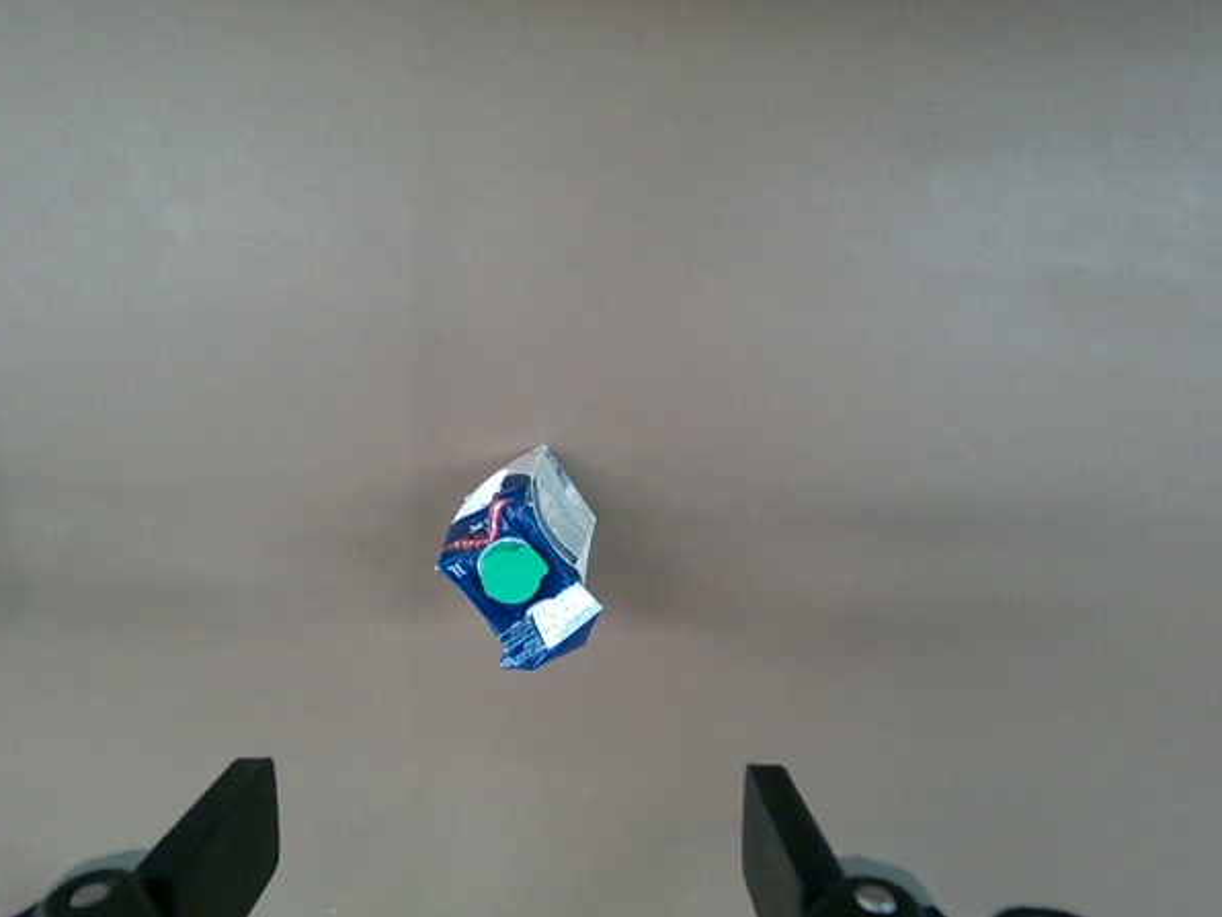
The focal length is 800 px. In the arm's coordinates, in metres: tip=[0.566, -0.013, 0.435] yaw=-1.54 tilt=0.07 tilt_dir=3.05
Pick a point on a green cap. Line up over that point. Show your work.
Green cap: pixel (513, 569)
Where the gripper would land: (553, 481)
Error right in the image ≈ -0.018 m
Error up in the image ≈ -0.020 m
Image right, in the arm's axes = (cos(yaw), sin(yaw)) = (cos(-1.54), sin(-1.54)) = (0.031, -1.000)
Image up, in the arm's axes = (-sin(yaw), cos(yaw)) = (1.000, 0.031)
Move = error right · image right + error up · image up = -0.018 · (0.031, -1.000) + (-0.020) · (1.000, 0.031) = (-0.021, 0.017) m
Target = tip + move = (0.566, -0.013) + (-0.021, 0.017) = (0.545, 0.004) m
Distance to move = √((-0.021)² + 0.017²) = 0.027 m
Lined up already (within 0.02 m)? 0.027 ≥ 0.02, so no
